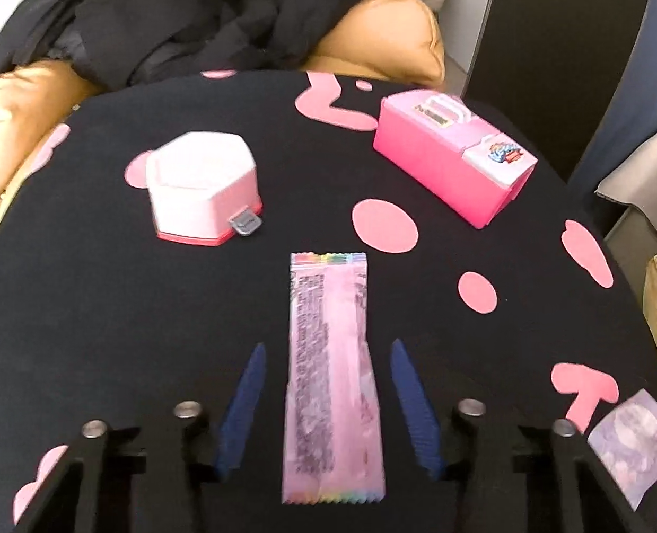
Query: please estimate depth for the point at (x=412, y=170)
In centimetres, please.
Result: ~22.6 centimetres
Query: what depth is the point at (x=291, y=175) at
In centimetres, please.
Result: ~21.2 centimetres
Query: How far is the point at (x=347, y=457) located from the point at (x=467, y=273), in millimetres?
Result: ~126 millimetres
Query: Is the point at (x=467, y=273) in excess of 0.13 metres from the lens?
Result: yes
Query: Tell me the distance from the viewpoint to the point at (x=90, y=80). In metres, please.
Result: ~0.327 metres
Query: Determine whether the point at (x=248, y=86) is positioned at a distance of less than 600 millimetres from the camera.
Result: yes
